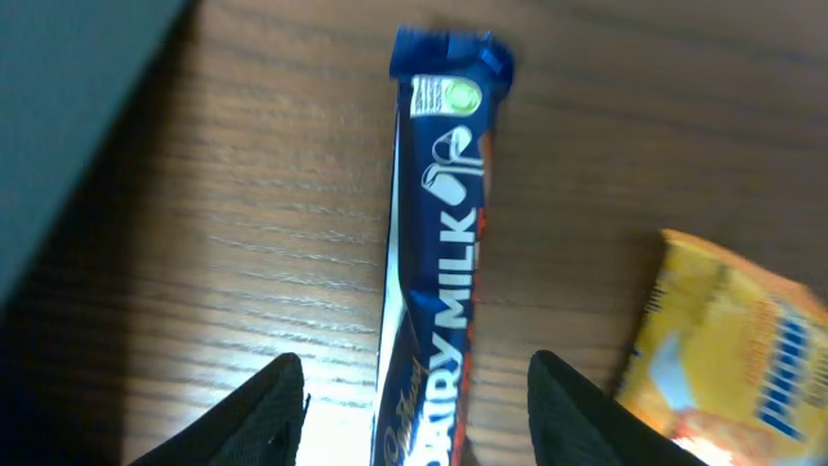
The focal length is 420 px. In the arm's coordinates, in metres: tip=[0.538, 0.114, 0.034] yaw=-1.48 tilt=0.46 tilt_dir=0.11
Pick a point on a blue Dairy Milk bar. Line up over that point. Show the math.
Blue Dairy Milk bar: pixel (440, 259)
Going straight down, the gripper lands at: (410, 359)
Error right in the picture ≈ 0.008 m
Error up in the picture ≈ 0.027 m
Picture right, in the arm's axes = (cos(yaw), sin(yaw)) = (cos(-1.48), sin(-1.48)) = (0.091, -0.996)
Picture up, in the arm's axes = (-sin(yaw), cos(yaw)) = (0.996, 0.091)
Move = error right * picture right + error up * picture up = 0.008 * (0.091, -0.996) + 0.027 * (0.996, 0.091) = (0.028, -0.006) m
Target = tip + move = (0.538, 0.114) + (0.028, -0.006) = (0.566, 0.108) m
Distance to move = sqrt(0.028^2 + (-0.006)^2) = 0.029 m
Lined up before the move (within 0.02 m)? 0.029 >= 0.02, so no
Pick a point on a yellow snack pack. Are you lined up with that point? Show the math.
Yellow snack pack: pixel (731, 350)
Going straight down, the gripper lands at: (410, 359)
Error right in the picture ≈ 0.084 m
Error up in the picture ≈ 0.004 m
Picture right, in the arm's axes = (cos(yaw), sin(yaw)) = (cos(-1.48), sin(-1.48)) = (0.091, -0.996)
Picture up, in the arm's axes = (-sin(yaw), cos(yaw)) = (0.996, 0.091)
Move = error right * picture right + error up * picture up = 0.084 * (0.091, -0.996) + 0.004 * (0.996, 0.091) = (0.012, -0.083) m
Target = tip + move = (0.538, 0.114) + (0.012, -0.083) = (0.550, 0.031) m
Distance to move = sqrt(0.012^2 + (-0.083)^2) = 0.084 m
Lined up (within 0.02 m)? 0.084 >= 0.02, so no
